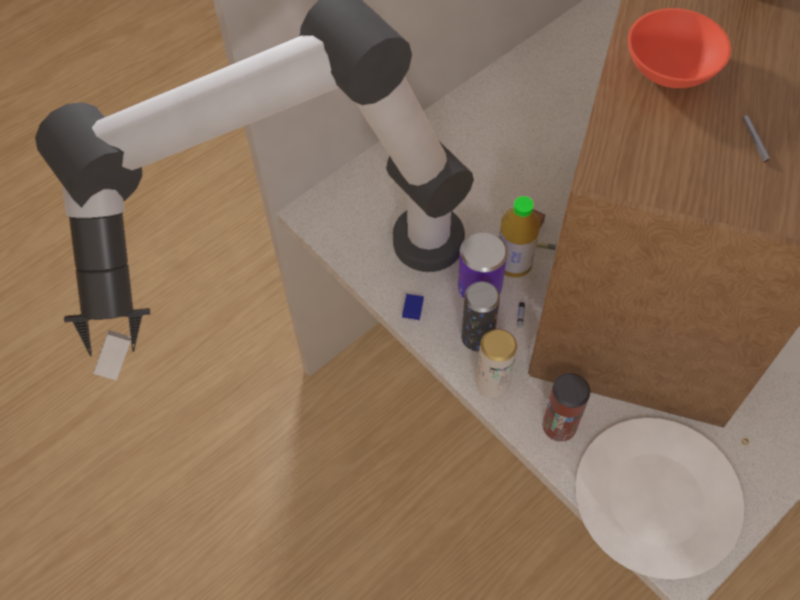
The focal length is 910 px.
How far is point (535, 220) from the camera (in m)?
1.420
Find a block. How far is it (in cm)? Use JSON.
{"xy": [112, 355], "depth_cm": 119.4}
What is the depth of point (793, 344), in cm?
135.2
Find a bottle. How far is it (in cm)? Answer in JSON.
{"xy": [520, 236], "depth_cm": 142.0}
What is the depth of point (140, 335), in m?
2.212
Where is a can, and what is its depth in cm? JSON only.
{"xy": [496, 363], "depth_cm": 130.2}
